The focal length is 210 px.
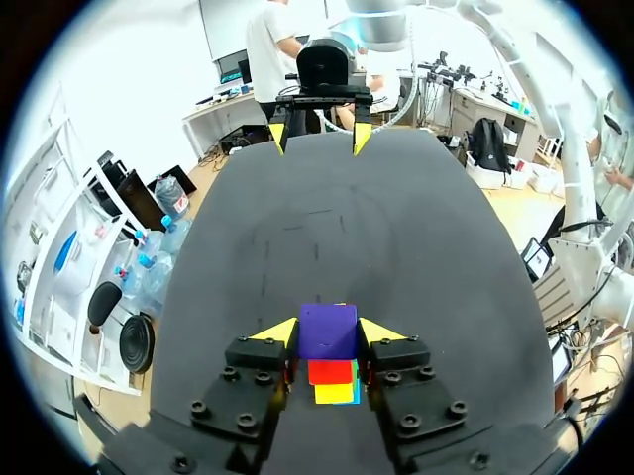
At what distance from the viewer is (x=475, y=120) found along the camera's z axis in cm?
119.2

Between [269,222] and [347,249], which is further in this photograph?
[269,222]

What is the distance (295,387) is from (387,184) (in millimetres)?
404

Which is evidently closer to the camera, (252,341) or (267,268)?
(252,341)

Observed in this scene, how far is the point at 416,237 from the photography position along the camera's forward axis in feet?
1.076

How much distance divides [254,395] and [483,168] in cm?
195.8

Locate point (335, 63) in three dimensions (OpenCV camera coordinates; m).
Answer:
(0.011, -0.227, 0.194)

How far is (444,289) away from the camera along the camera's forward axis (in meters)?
0.267

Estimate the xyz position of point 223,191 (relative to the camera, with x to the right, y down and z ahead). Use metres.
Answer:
(-0.266, -0.130, 0.481)

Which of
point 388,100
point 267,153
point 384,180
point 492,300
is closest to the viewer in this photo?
point 492,300

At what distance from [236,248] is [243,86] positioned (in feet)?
8.129

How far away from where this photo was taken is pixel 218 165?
2.203 metres

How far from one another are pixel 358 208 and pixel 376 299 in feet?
0.590

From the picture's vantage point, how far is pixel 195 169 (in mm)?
2257

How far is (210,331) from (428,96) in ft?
9.089

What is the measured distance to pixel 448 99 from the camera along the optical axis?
1509mm

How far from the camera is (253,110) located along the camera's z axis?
2.525 metres

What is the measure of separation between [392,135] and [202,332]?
69.1cm

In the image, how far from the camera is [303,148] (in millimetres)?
556

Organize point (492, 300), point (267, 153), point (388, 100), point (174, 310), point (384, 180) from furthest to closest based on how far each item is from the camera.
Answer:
point (388, 100) > point (267, 153) > point (384, 180) > point (174, 310) > point (492, 300)

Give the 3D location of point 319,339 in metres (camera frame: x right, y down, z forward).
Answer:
(-0.004, 0.050, 0.098)

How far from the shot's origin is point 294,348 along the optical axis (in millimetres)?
91
